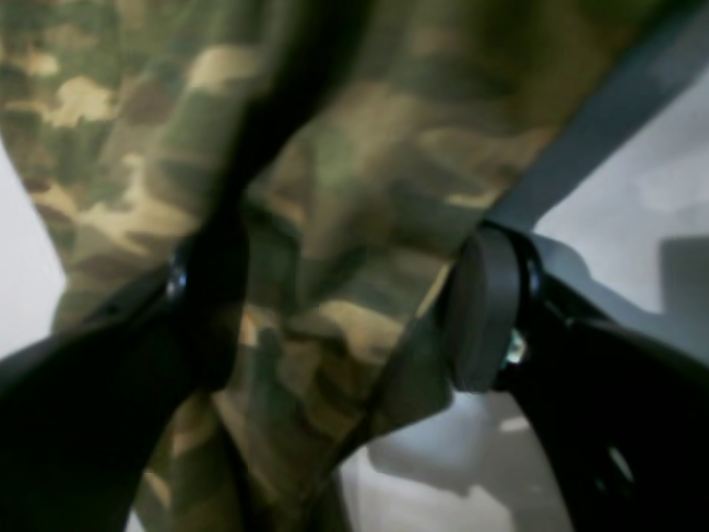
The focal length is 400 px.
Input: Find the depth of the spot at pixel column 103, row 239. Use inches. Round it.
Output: 4 inches
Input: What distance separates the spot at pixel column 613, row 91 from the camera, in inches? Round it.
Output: 4 inches
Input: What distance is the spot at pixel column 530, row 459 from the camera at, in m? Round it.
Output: 0.12 metres
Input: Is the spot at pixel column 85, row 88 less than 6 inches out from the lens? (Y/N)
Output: N
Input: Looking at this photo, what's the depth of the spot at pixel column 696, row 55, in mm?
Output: 91 millimetres
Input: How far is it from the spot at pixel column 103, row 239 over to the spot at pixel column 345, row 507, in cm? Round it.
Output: 14 centimetres
